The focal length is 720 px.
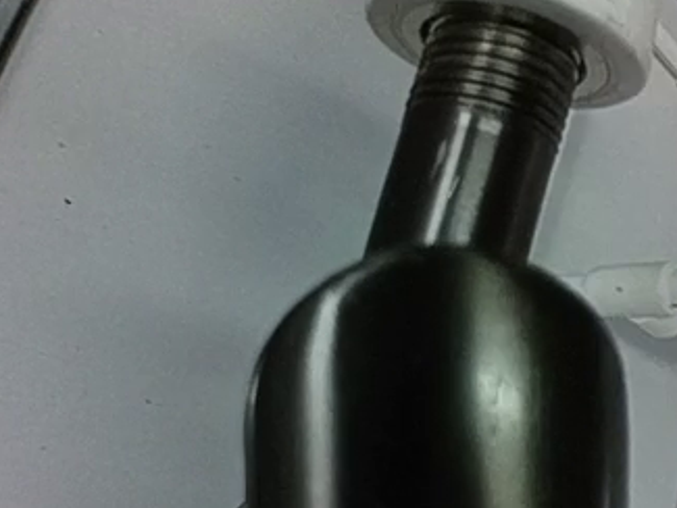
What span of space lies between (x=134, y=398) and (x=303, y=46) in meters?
0.257

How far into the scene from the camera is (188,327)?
42.3 cm

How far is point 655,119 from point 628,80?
2.287ft

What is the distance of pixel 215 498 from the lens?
1.366 feet

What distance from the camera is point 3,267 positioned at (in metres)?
0.371

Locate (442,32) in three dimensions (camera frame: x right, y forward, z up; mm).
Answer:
(11, 80, 26)

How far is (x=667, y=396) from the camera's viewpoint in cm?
66.1

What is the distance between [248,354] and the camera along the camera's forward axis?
44.0cm

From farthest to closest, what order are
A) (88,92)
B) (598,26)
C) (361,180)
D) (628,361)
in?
(628,361), (361,180), (88,92), (598,26)

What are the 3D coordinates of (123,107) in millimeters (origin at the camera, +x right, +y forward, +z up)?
(-130, 417, 89)

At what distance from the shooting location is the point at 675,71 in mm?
717

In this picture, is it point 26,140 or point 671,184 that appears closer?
point 26,140

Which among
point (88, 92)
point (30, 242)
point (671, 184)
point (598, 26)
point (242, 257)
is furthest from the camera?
point (671, 184)

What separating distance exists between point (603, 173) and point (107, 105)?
44.6 cm

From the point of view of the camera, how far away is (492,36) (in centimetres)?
7.7

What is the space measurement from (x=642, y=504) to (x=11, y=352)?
0.575 metres

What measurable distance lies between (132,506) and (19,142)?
217mm

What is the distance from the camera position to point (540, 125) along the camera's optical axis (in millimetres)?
78

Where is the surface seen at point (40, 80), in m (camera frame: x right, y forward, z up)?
(-0.175, 0.392, 0.104)

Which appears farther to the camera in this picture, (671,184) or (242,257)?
(671,184)

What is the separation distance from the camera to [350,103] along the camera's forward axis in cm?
50.1

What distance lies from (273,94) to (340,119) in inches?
2.06

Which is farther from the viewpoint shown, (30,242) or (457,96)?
(30,242)
